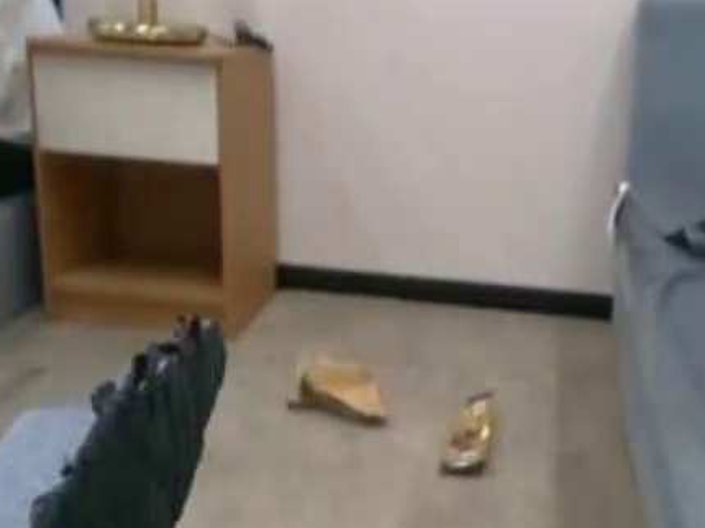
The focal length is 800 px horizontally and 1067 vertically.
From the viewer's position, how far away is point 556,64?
1.82 metres

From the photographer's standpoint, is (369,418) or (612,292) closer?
(369,418)

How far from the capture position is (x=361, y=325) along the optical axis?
1.83 m

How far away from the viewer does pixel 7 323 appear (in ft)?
5.78

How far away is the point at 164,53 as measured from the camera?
5.440ft

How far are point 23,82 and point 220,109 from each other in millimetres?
403

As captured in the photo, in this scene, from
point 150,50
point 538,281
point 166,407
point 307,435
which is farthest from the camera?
point 538,281

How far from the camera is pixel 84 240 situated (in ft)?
6.22

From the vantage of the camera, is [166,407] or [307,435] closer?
[166,407]

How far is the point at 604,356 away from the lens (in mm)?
1692

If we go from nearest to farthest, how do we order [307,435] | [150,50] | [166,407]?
1. [166,407]
2. [307,435]
3. [150,50]

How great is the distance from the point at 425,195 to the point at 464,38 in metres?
0.29

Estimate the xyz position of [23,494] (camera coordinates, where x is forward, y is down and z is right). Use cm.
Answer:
(8.4, 1.7, -3.2)

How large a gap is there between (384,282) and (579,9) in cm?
67.4

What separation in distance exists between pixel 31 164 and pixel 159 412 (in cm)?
189.0

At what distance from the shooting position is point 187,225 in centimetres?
200.7

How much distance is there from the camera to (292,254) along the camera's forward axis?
2.04 meters

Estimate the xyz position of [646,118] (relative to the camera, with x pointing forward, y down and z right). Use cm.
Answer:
(165.3, -23.6, 63.1)

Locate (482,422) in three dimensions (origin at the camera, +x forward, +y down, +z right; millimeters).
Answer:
(1370, 208, 230)

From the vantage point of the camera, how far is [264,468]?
127.9 cm

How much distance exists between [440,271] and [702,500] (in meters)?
1.36

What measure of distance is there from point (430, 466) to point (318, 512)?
0.683 feet
